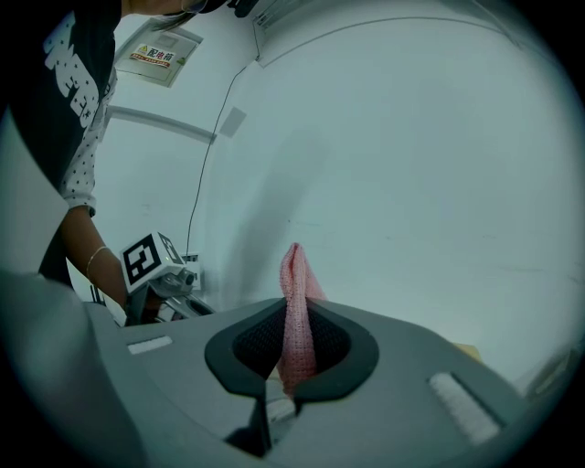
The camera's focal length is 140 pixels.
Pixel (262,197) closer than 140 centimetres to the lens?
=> yes
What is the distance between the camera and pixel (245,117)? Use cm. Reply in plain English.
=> The z-distance from the camera to pixel (245,117) is 70.4 centimetres.
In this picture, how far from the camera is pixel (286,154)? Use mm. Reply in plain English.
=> The camera sees pixel (286,154) at a depth of 513 millimetres.
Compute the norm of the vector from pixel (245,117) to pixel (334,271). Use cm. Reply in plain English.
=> The actual distance between pixel (245,117) and pixel (334,271) is close to 100.4 centimetres.
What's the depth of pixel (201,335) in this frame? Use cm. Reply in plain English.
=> The estimated depth of pixel (201,335) from the camera is 4.5 centimetres.
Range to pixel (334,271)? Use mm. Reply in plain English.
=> The distance from the camera to pixel (334,271) is 408 millimetres.
